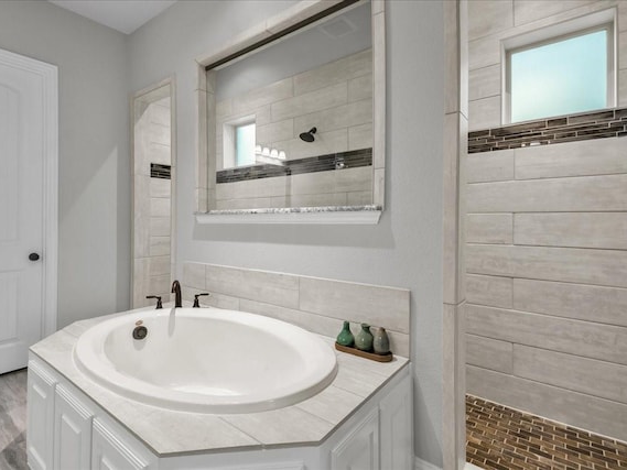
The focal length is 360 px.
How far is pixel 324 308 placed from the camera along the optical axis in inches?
69.8

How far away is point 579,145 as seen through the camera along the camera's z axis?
1970 millimetres

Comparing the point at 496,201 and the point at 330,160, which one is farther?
the point at 496,201

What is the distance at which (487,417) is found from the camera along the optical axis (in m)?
2.08

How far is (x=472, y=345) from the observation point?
235cm

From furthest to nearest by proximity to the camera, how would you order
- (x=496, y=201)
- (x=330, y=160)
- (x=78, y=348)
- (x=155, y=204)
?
(x=155, y=204), (x=496, y=201), (x=330, y=160), (x=78, y=348)

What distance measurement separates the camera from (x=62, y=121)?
2.68 meters

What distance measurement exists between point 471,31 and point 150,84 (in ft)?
7.74

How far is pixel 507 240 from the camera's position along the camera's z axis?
7.30ft

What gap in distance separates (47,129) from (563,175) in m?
3.44

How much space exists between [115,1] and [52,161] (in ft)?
4.16

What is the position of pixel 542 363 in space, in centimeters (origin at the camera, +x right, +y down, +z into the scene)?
(131, 74, 209)

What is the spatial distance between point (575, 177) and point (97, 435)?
2.46 meters

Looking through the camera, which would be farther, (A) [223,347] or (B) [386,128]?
(A) [223,347]

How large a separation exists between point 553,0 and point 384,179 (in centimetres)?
154

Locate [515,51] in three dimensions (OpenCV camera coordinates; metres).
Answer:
(1.27, -1.16, 2.30)

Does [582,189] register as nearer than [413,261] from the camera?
No

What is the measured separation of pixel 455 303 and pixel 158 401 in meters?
1.10

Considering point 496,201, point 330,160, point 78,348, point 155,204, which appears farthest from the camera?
point 155,204

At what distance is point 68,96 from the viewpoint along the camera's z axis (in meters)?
2.72

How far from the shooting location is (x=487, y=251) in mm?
2304

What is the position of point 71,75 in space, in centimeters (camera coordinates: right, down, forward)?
(-190, -125, 273)

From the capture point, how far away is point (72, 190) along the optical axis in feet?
9.01
